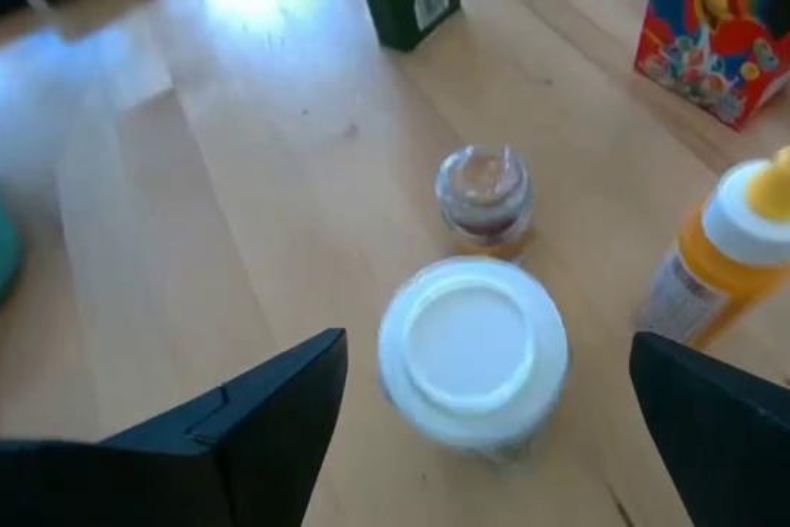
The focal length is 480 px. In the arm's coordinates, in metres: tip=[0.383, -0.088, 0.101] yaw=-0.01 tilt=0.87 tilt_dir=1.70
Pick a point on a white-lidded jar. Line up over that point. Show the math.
White-lidded jar: pixel (473, 344)
Where the gripper would land: (487, 350)
Error right in the picture ≈ -0.003 m
Error up in the picture ≈ 0.001 m
Picture right, in the arm's axes = (cos(yaw), sin(yaw)) = (cos(-0.01), sin(-0.01)) = (1.000, -0.010)
Picture up, in the arm's axes = (-sin(yaw), cos(yaw)) = (0.010, 1.000)
Move = error right × picture right + error up × picture up = -0.003 × (1.000, -0.010) + 0.001 × (0.010, 1.000) = (-0.003, 0.001) m
Goal = tip + move = (0.383, -0.088) + (-0.003, 0.001) = (0.380, -0.087) m
Length of the move = √((-0.003)² + 0.001²) = 0.003 m
Lined up before moving (within 0.02 m)? 0.003 < 0.02, so yes
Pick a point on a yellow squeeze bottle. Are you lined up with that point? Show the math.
Yellow squeeze bottle: pixel (749, 233)
Where the gripper would land: (487, 350)
Error right in the picture ≈ 0.072 m
Error up in the picture ≈ 0.033 m
Picture right, in the arm's axes = (cos(yaw), sin(yaw)) = (cos(-0.01), sin(-0.01)) = (1.000, -0.010)
Picture up, in the arm's axes = (-sin(yaw), cos(yaw)) = (0.010, 1.000)
Move = error right × picture right + error up × picture up = 0.072 × (1.000, -0.010) + 0.033 × (0.010, 1.000) = (0.072, 0.032) m
Goal = tip + move = (0.383, -0.088) + (0.072, 0.032) = (0.455, -0.056) m
Length of the move = √(0.072² + 0.032²) = 0.079 m
Lined up (within 0.02 m)? 0.079 ≥ 0.02, so no
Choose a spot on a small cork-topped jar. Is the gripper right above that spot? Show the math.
Small cork-topped jar: pixel (483, 180)
Where the gripper would land: (487, 350)
Error right in the picture ≈ -0.001 m
Error up in the picture ≈ 0.087 m
Picture right, in the arm's axes = (cos(yaw), sin(yaw)) = (cos(-0.01), sin(-0.01)) = (1.000, -0.010)
Picture up, in the arm's axes = (-sin(yaw), cos(yaw)) = (0.010, 1.000)
Move = error right × picture right + error up × picture up = -0.001 × (1.000, -0.010) + 0.087 × (0.010, 1.000) = (0.000, 0.087) m
Goal = tip + move = (0.383, -0.088) + (0.000, 0.087) = (0.383, -0.001) m
Length of the move = √(0.000² + 0.087²) = 0.087 m
Lined up (within 0.02 m)? 0.087 ≥ 0.02, so no
